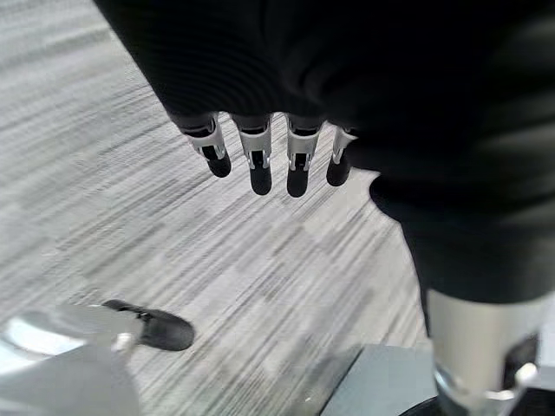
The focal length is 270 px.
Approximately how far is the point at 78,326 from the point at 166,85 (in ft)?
1.083

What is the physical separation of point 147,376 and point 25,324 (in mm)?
289

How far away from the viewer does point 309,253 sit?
689 millimetres

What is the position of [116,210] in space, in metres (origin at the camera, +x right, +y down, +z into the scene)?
(-0.328, -0.026, 0.533)

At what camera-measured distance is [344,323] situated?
26.82 inches

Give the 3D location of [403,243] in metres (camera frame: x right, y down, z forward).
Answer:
(0.379, 0.061, 0.843)

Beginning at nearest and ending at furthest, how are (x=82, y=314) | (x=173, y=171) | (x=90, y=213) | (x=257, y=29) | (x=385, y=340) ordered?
(x=257, y=29)
(x=82, y=314)
(x=90, y=213)
(x=173, y=171)
(x=385, y=340)

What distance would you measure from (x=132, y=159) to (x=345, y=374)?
2.215 ft

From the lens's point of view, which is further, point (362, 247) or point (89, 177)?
point (362, 247)

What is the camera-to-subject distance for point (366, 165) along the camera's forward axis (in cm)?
6.5

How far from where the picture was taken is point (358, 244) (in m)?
0.764

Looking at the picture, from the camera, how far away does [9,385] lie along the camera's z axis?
0.184 metres

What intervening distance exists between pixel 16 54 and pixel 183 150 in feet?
1.203

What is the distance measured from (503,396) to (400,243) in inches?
32.26

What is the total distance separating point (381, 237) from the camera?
2.652 feet

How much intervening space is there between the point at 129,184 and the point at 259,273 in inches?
13.14

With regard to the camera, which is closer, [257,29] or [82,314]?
[257,29]

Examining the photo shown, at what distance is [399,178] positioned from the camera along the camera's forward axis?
0.199 ft

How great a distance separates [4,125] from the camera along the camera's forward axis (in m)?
0.493

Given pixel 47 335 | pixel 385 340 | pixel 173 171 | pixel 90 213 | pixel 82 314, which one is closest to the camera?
pixel 47 335

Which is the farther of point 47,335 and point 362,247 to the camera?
point 362,247

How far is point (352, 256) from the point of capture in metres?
0.745

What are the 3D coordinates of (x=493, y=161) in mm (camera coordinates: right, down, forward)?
(38, -11, 49)
